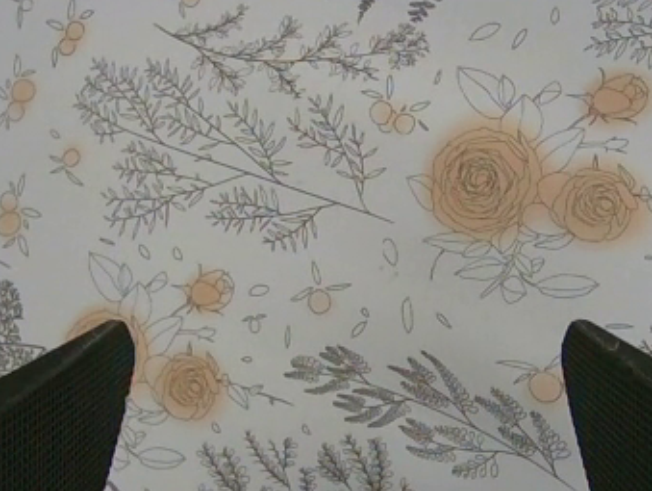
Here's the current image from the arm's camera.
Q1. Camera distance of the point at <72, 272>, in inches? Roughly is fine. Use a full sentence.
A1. Measured from the camera, the point at <72, 272> is 13 inches away.

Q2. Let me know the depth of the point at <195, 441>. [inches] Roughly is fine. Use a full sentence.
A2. The distance from the camera to the point at <195, 441> is 12 inches.

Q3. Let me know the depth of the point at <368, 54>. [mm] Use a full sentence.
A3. The range from the camera to the point at <368, 54> is 298 millimetres.

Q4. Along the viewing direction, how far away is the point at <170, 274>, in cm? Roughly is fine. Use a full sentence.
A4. The distance between the lens and the point at <170, 274> is 31 centimetres.

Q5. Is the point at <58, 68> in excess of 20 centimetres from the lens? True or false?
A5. true

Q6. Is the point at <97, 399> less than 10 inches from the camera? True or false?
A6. true

